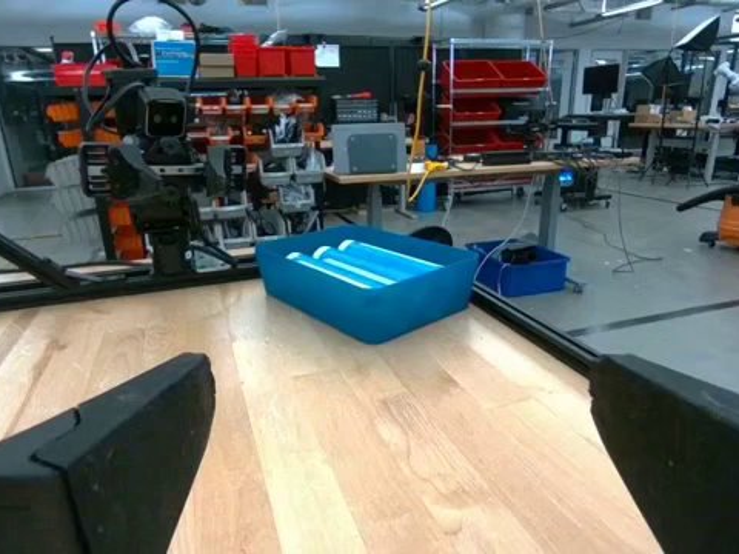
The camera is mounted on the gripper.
Question: Roughly how far is point x=615, y=337 from point x=13, y=66 in the actual scene?
Answer: 4.78 meters

Question: distance point x=467, y=137 and point x=393, y=90
Answer: 0.67 meters

Question: Work out how far point x=467, y=137 is from the camera's viewpoint.
Answer: 3.73 meters

Question: I'm checking: point x=712, y=122 further than 10 meters from the camera?
Answer: No

Question: Would you say point x=397, y=427 sits under 0.59 meters away from the camera?
Answer: Yes

Question: Who's closer to the camera, point x=13, y=66 or point x=465, y=240?
Answer: Point x=465, y=240

Question: Please report how much more distance separates the camera from point x=393, y=90 than from point x=615, y=337.
Answer: 1.53 meters

